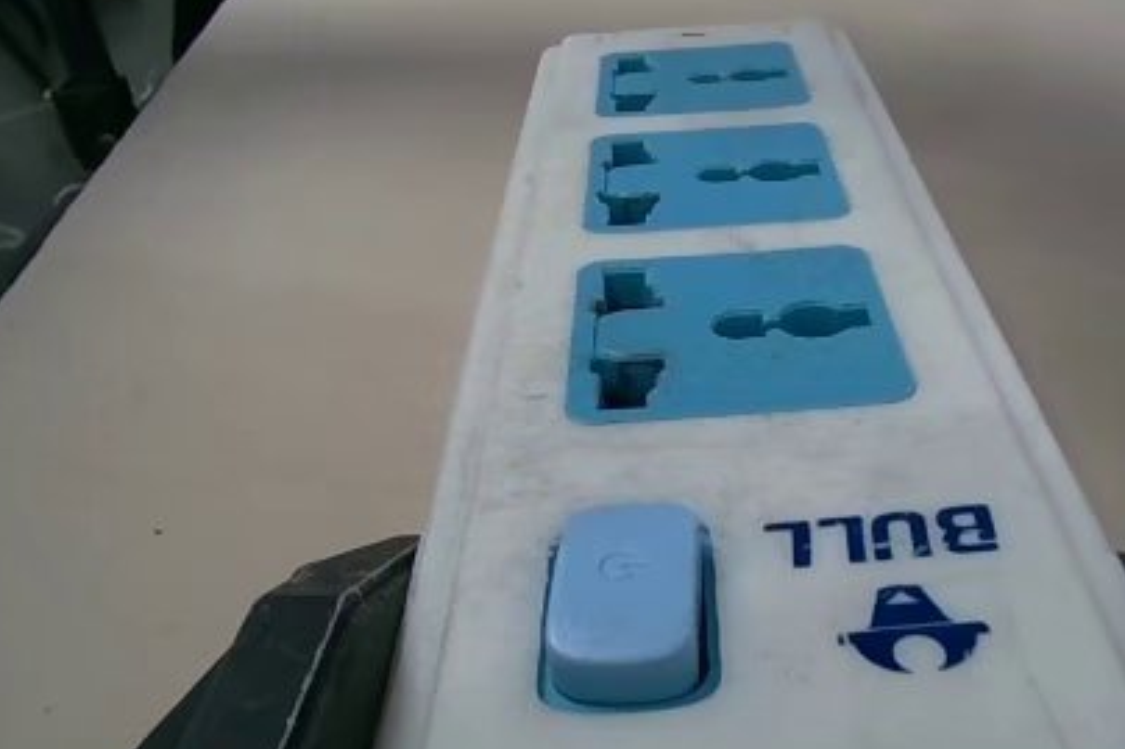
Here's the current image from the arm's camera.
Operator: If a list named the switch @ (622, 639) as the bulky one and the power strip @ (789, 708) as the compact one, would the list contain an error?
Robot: yes
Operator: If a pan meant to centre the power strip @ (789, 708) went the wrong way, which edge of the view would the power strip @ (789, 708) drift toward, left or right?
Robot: right
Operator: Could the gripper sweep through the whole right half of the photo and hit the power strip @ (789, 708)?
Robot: yes
